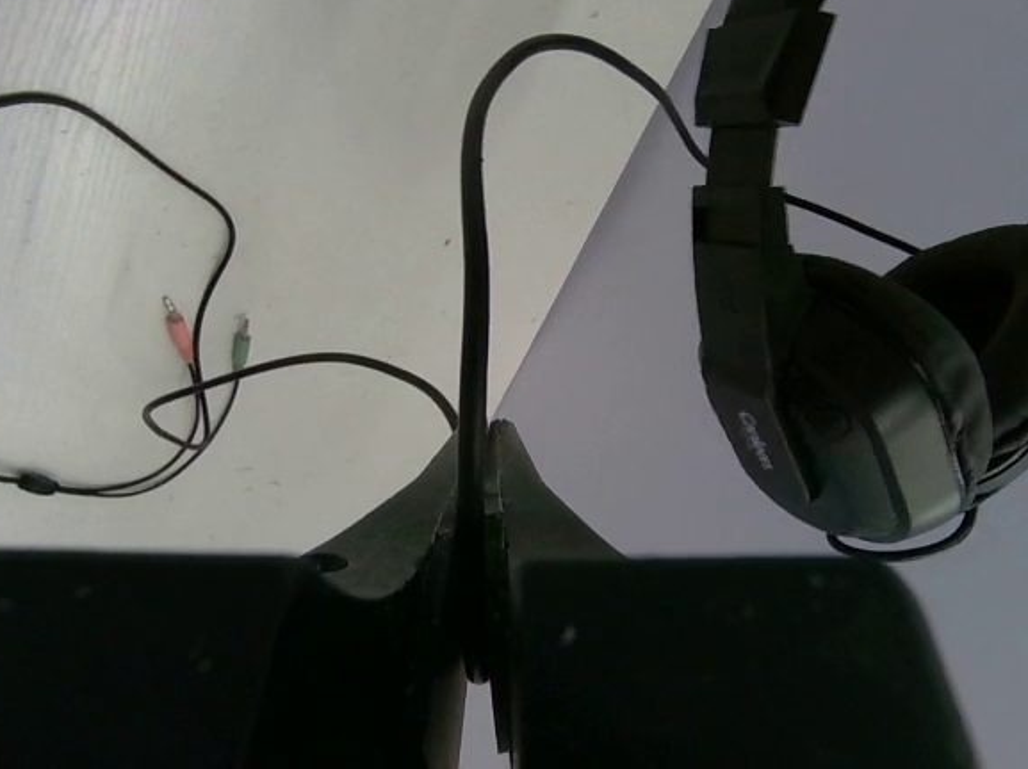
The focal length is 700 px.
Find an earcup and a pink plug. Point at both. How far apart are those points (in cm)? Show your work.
Earcup: at (895, 314), depth: about 17.1 cm
Pink plug: at (179, 328), depth: about 40.1 cm
Offset across the image: about 28.9 cm
Depth offset = 40.1 - 17.1 = 23.0 cm
Straight-line distance = sqrt(offset across the image^2 + depth offset^2) = sqrt(28.9^2 + 23.0^2) = 36.9 cm
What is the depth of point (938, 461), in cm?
17.8
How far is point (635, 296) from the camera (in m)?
0.71
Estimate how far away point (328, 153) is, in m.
0.41
